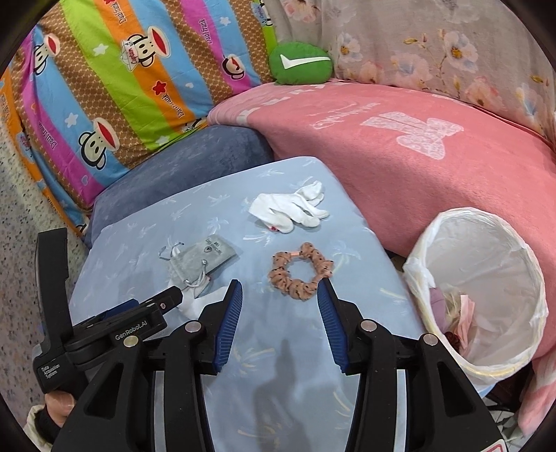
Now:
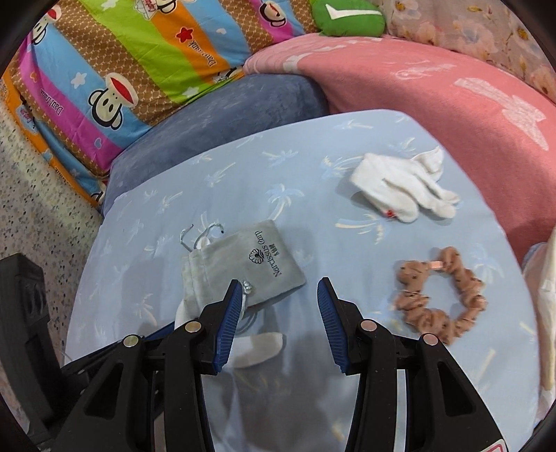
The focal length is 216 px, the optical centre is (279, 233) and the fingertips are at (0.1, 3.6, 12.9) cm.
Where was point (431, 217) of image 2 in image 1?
[303, 228]
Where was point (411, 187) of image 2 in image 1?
[288, 211]
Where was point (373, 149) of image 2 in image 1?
[278, 189]
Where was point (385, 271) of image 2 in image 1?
[267, 260]
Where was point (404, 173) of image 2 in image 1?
[285, 203]
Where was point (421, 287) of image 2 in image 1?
[284, 265]
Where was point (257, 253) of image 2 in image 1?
[208, 248]
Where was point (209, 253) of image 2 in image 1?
[181, 256]
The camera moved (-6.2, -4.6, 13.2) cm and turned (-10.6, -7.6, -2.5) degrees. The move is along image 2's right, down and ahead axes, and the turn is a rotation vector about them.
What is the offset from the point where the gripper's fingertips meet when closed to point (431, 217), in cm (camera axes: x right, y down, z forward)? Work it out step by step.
Match in image 1: (303, 228)
Lens distortion: too large to triangulate
Depth by eye ~ 16.2 cm
Right of the camera ~ 14.0 cm
Down from the camera ~ -1.5 cm
Offset = (right, down, depth) - fingertips = (14.0, -1.5, 16.2) - (0.1, 3.6, 12.9) = (13.9, -5.1, 3.3) cm
Between the fingers? no
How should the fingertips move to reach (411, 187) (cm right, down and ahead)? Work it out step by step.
Match in image 1: (288, 211)
Lens distortion: too large to triangulate
Depth by eye ~ 16.6 cm
Right of the camera ~ 11.9 cm
Down from the camera ~ -4.2 cm
Offset = (right, down, depth) - fingertips = (11.9, -4.2, 16.6) - (0.1, 3.6, 12.9) = (11.8, -7.8, 3.7) cm
Between the fingers? no
